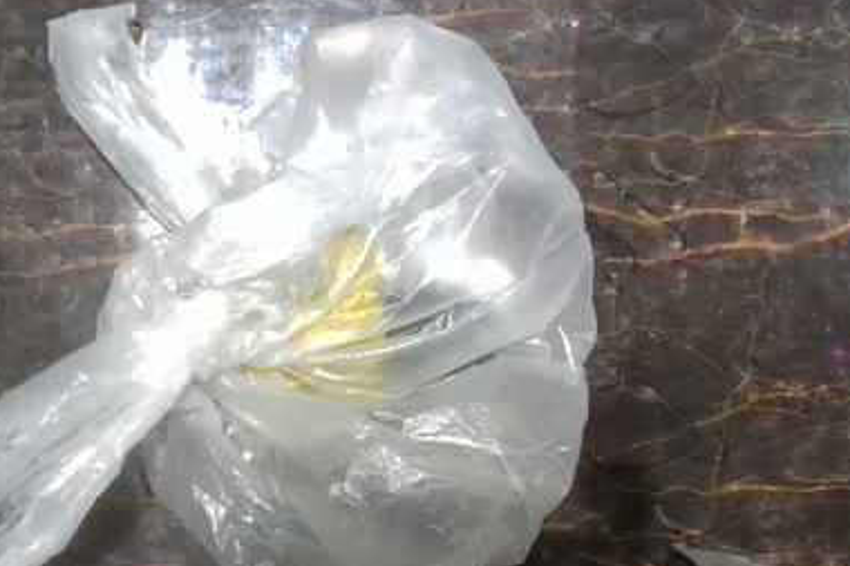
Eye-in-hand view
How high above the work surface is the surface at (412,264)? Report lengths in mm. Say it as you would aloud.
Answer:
Eighty-four millimetres
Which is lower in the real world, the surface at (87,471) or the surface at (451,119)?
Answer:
The surface at (451,119)
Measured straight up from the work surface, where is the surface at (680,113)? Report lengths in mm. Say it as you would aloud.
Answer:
Zero millimetres
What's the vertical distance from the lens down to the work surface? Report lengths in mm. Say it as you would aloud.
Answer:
Four hundred twenty-four millimetres
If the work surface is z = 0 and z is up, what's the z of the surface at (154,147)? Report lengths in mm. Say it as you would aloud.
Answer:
Forty-two millimetres
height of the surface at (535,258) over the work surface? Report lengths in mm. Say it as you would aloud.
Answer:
Sixty-eight millimetres
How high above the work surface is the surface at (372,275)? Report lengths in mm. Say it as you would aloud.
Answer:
Eighty-seven millimetres
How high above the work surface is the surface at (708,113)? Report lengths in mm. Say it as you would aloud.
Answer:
Zero millimetres
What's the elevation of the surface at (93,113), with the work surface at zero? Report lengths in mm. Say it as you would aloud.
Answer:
Thirty-seven millimetres
